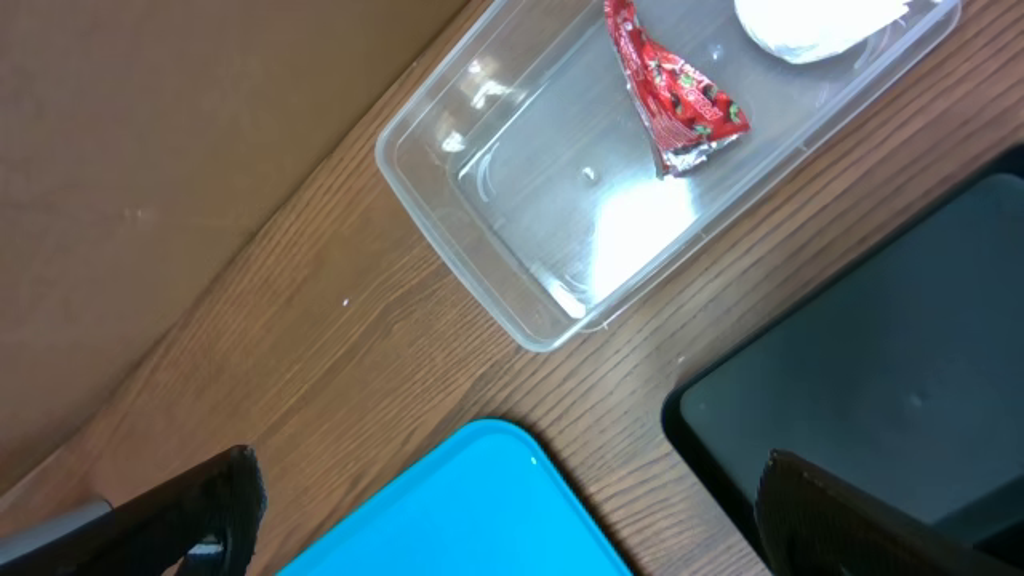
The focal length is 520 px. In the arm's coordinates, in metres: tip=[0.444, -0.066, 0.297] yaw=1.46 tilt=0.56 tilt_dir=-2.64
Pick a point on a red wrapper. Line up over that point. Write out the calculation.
Red wrapper: at (695, 119)
Going straight down, the gripper lands at: (651, 340)
Offset right in the picture ≈ 0.031 m
Offset up in the picture ≈ 0.155 m
Picture right, in the arm's axes = (cos(yaw), sin(yaw)) = (cos(1.46), sin(1.46)) = (0.111, 0.994)
Picture up, in the arm's axes = (-sin(yaw), cos(yaw)) = (-0.994, 0.111)
Move = offset right * picture right + offset up * picture up = 0.031 * (0.111, 0.994) + 0.155 * (-0.994, 0.111) = (-0.151, 0.048) m
New position = tip + move = (0.444, -0.066) + (-0.151, 0.048) = (0.293, -0.018) m
Distance to move = sqrt((-0.151)^2 + 0.048^2) = 0.158 m
Already lined up (within 0.02 m)? 0.158 >= 0.02, so no
